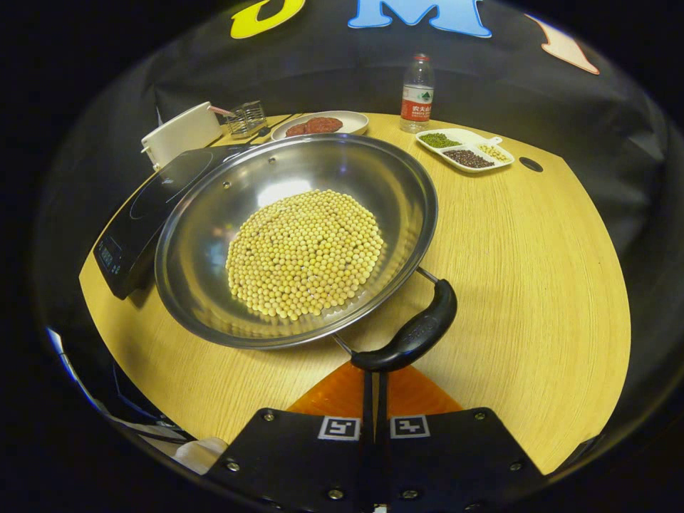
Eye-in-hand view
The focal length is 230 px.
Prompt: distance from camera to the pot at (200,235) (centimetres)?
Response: 23.5 centimeters

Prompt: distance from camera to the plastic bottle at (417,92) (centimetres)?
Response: 31.1 centimeters

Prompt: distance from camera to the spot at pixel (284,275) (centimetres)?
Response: 21.6 centimeters

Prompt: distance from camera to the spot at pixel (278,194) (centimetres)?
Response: 28.5 centimeters

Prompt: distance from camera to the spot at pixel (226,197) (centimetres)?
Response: 26.3 centimeters

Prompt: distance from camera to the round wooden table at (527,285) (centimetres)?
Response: 17.8 centimeters

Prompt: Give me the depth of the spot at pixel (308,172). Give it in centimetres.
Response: 28.2 centimeters

